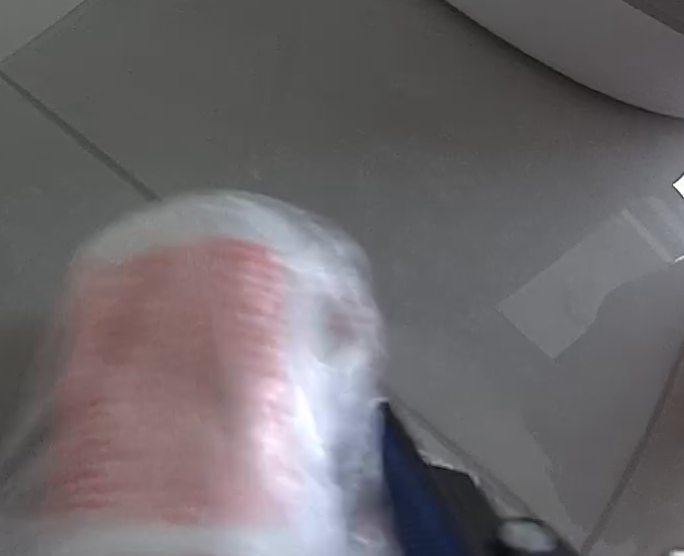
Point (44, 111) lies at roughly 0.162 m from the camera.
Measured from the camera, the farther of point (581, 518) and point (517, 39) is point (517, 39).
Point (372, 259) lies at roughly 0.171 m from the camera.
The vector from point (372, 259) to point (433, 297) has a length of 0.020 m.
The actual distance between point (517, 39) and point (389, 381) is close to 0.125 m.
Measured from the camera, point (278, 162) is 0.174 m away.
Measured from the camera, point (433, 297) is 0.171 m away.
